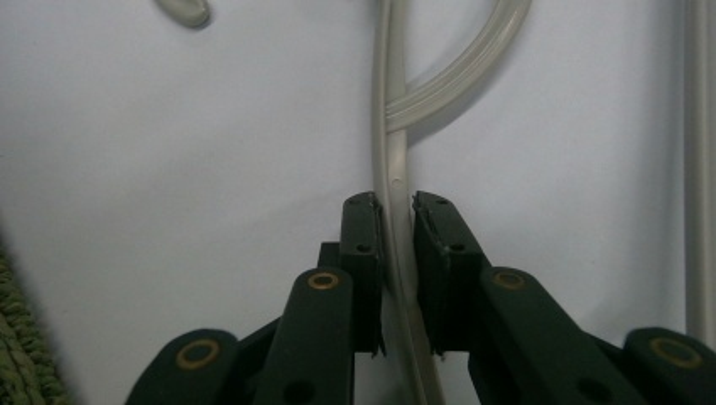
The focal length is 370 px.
What's the depth to pixel (681, 237)?
[A] 10.5 centimetres
[B] 4.9 centimetres
[C] 2.3 centimetres
[D] 22.7 centimetres
=> [A] 10.5 centimetres
What's the depth to pixel (600, 51)?
[A] 23.2 centimetres
[B] 45.3 centimetres
[C] 88.5 centimetres
[D] 11.9 centimetres
=> [D] 11.9 centimetres
What's the depth to pixel (495, 108)?
[A] 7.2 centimetres
[B] 11.6 centimetres
[C] 18.7 centimetres
[D] 30.0 centimetres
=> [B] 11.6 centimetres
What's the depth to pixel (31, 255)?
[A] 20.7 centimetres
[B] 6.1 centimetres
[C] 38.0 centimetres
[D] 11.3 centimetres
=> [D] 11.3 centimetres
